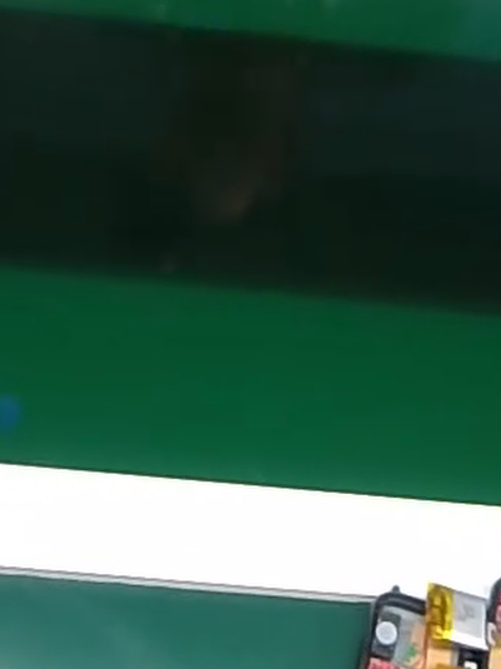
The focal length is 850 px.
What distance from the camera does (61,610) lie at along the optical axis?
618mm

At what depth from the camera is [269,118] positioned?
1.093 metres

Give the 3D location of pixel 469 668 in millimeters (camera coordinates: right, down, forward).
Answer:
(75, 113, 298)

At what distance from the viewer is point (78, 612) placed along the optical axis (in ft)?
2.063

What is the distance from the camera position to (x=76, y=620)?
62.7cm

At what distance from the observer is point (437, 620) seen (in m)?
0.301

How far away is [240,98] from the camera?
1.077 m

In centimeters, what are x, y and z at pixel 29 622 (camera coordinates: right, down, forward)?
(-14.7, 19.0, 59.9)

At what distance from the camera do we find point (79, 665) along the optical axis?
62.5 cm

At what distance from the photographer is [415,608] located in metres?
0.313

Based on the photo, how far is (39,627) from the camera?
1.982 ft

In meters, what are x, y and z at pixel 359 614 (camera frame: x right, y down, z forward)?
(0.039, 0.098, 0.308)
